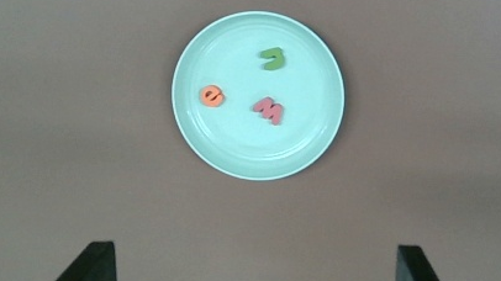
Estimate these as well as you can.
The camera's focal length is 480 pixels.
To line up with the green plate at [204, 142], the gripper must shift left.
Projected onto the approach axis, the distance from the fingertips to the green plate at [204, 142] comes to 16.0 in.
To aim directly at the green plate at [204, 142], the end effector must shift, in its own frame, down.
